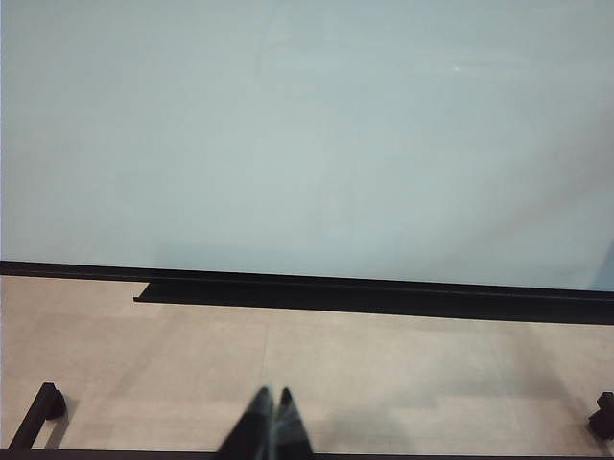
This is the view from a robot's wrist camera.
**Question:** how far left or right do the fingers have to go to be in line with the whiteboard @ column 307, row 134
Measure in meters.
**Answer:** 0.001 right

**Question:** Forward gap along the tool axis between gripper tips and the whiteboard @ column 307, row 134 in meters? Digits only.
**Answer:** 0.251

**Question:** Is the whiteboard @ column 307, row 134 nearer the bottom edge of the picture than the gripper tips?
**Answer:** no

